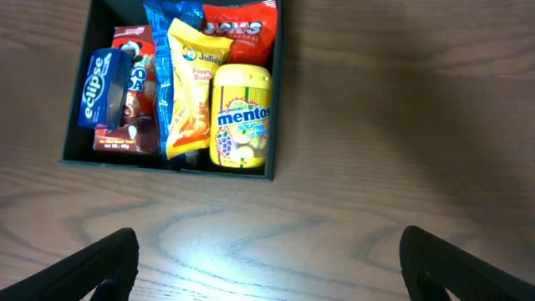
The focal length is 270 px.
Someone behind the camera has a finger on the yellow packet at (x=199, y=50). Should I tell them to slide it right or left to reach the glossy blue packet at (x=110, y=63)? left
If I drag the yellow packet at (x=199, y=50) straight away from the glossy blue packet at (x=110, y=63), which way does it move in the image, left or right? right
